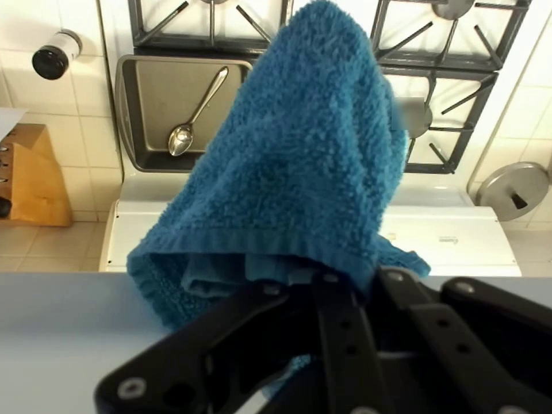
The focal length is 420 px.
For this image, determine the depth of the blue terry towel at pixel 302,144. Measure in centimeters.
13.2 centimetres
which is nearer, the metal spoon at pixel 190,120 or the spot at pixel 94,286
the spot at pixel 94,286
How far does the spot at pixel 512,203 sit from the blue terry towel at pixel 302,144? Measure in centimeters.
103.2 centimetres
Who's closer to the camera, the dark baking pan at pixel 152,85 or the spot at pixel 129,393?
the spot at pixel 129,393
What's the camera-distance offset of the spot at pixel 512,203 beyond the spot at pixel 498,224? Measure in centimeters.
14.2 centimetres
how far apart the metal spoon at pixel 190,120 and the dark baking pan at pixel 152,85
Measure in centimeters.
9.0 centimetres
